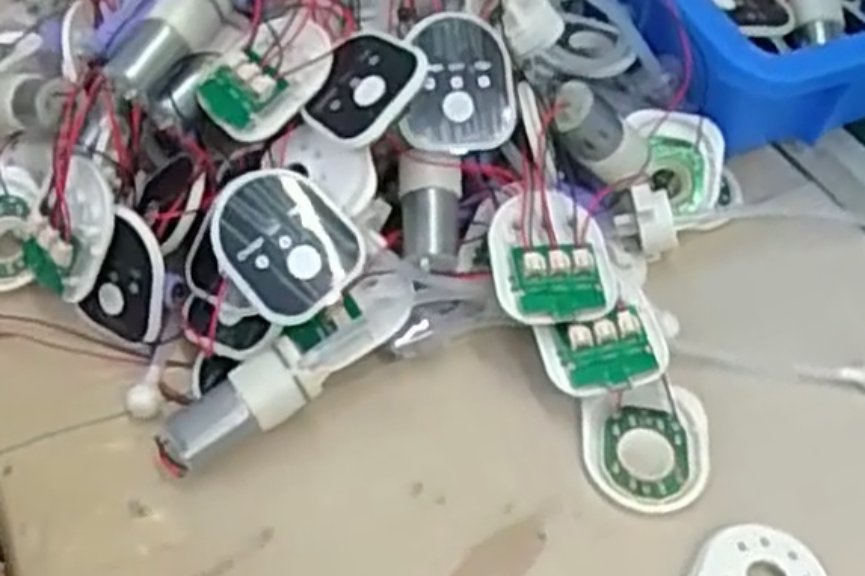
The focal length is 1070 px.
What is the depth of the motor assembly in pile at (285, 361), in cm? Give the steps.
Edge pixels: (165, 465), (412, 280)
True size ≈ 12.2 cm
Size in the image = √((412 − 165)² + (465 − 280)²) = 309 px
Depth = focal length × true size / size in the image = 1070 × 12.2 / 309 = 42.2 cm
